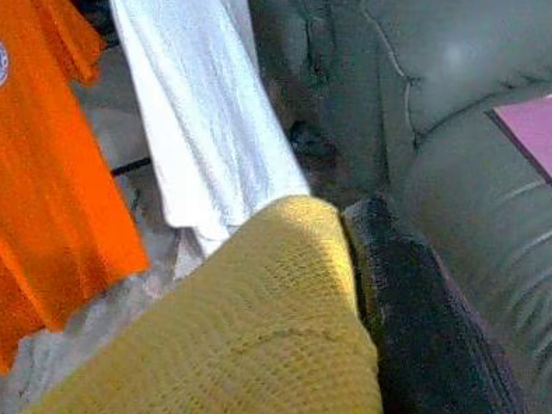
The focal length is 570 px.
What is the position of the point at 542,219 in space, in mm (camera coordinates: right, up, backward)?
(275, -13, -577)

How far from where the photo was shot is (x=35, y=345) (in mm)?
1045

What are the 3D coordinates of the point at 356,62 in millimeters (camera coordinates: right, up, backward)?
(127, 227, -883)

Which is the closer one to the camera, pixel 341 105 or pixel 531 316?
pixel 531 316

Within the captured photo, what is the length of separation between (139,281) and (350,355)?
1.085 m

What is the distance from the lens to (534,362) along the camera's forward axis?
1.914 ft

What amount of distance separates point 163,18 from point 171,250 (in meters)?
0.543

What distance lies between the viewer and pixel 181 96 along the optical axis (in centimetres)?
76.4

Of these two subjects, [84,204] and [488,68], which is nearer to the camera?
[488,68]

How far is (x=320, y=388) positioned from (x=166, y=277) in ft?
3.501

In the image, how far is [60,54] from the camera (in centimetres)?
87.9

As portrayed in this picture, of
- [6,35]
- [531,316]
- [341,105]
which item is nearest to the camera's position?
[531,316]

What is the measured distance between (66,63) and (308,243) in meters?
0.905

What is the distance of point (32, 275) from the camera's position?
895 millimetres

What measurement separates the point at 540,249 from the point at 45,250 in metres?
0.719

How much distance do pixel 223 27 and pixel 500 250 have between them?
1.551ft

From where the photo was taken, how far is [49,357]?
102.4cm

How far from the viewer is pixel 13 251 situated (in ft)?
2.800

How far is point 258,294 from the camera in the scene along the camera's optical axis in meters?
0.069

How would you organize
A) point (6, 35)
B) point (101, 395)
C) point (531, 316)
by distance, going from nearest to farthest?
point (101, 395) → point (531, 316) → point (6, 35)

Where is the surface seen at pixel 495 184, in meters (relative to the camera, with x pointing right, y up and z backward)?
(0.242, 0.025, -0.619)

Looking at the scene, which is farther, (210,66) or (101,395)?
(210,66)

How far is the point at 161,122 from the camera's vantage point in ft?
2.509
